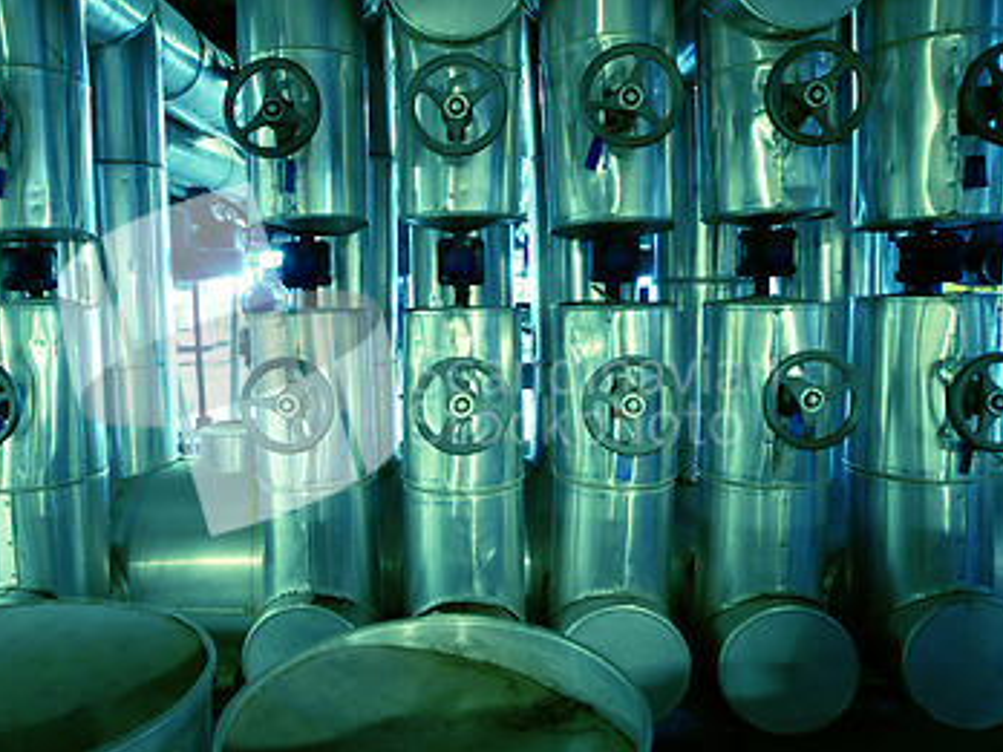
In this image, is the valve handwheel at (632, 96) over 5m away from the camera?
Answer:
no
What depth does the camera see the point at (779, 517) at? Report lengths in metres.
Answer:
2.704m
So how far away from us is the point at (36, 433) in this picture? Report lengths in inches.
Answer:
112.8in
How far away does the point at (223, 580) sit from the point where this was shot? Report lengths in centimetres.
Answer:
312.2cm
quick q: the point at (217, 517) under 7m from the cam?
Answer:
yes
